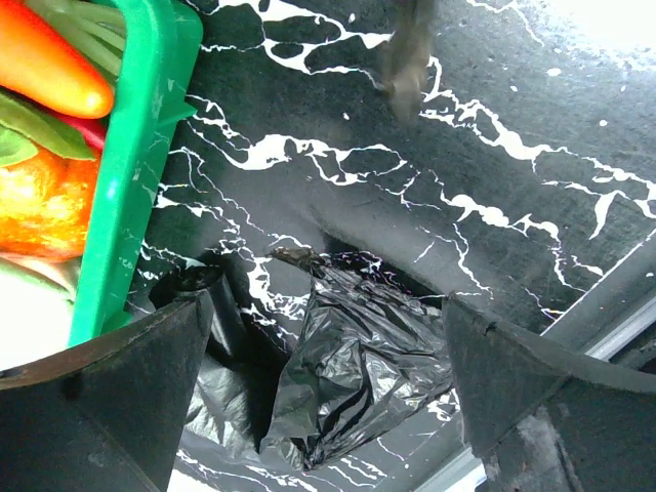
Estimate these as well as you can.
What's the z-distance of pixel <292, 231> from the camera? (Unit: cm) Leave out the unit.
21.7
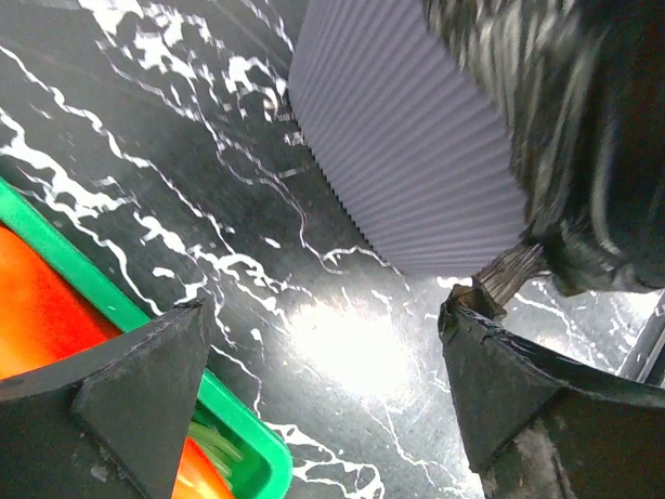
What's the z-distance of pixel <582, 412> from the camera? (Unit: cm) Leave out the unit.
6.8
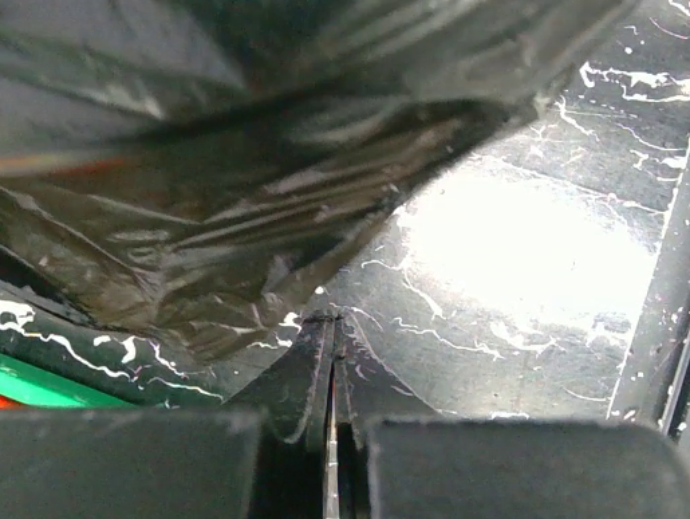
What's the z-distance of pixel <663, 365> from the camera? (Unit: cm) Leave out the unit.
32.7
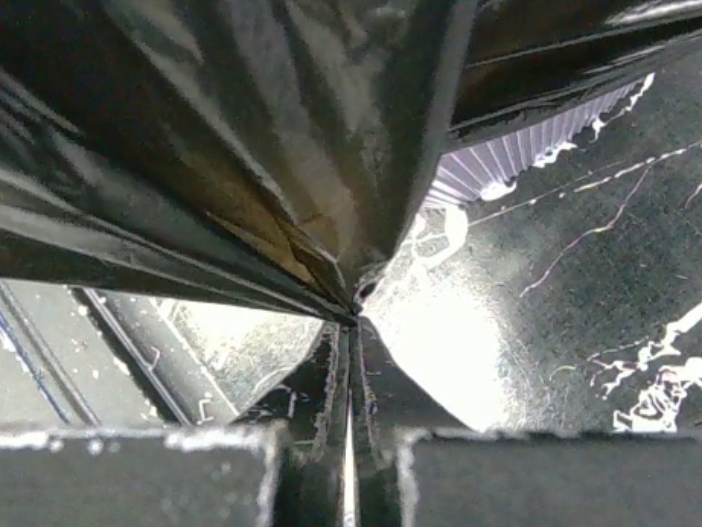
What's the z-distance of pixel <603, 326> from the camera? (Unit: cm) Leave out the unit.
29.5
